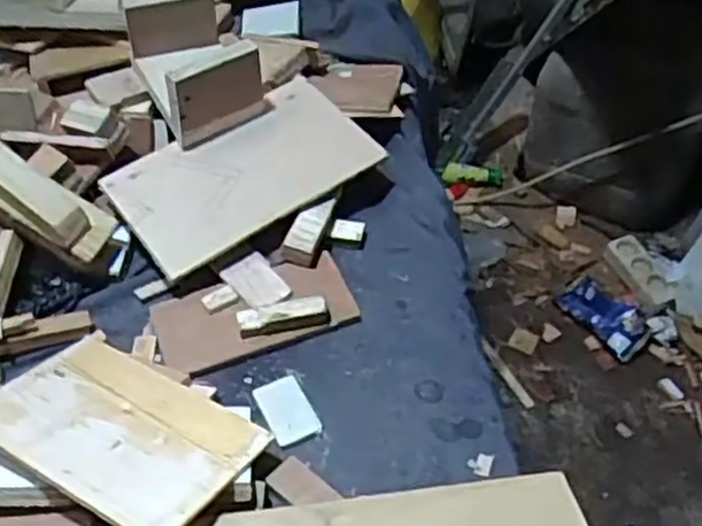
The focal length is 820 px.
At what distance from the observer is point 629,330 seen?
1.523 meters

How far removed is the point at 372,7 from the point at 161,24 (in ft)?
0.893

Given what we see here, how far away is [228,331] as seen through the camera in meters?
0.614

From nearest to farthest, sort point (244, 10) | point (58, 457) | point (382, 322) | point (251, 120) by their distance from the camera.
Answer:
point (58, 457) < point (382, 322) < point (251, 120) < point (244, 10)

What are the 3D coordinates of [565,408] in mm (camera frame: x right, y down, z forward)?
(368, 252, 1460)

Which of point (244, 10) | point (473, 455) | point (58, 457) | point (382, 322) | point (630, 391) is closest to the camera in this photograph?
point (58, 457)

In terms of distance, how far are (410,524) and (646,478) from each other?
984mm

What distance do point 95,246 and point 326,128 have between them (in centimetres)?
23.4

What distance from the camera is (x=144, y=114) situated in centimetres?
72.7

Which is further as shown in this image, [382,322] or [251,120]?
[251,120]

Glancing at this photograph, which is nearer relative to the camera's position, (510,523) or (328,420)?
(510,523)

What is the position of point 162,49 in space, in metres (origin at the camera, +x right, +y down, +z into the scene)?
(-0.177, -0.200, 0.752)

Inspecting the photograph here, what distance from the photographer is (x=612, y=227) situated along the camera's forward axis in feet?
5.606

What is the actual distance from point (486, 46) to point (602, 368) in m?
0.787

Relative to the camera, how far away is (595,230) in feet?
5.602

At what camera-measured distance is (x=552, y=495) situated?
1.745 feet

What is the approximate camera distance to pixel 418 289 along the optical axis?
660 mm

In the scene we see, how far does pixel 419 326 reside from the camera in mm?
636

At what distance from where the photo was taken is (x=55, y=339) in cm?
61.1

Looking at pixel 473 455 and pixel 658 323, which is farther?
pixel 658 323

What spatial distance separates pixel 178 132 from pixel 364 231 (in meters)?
0.180

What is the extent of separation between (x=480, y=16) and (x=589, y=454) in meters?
0.927

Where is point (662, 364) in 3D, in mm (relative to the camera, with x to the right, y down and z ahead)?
(538, 178, 1493)
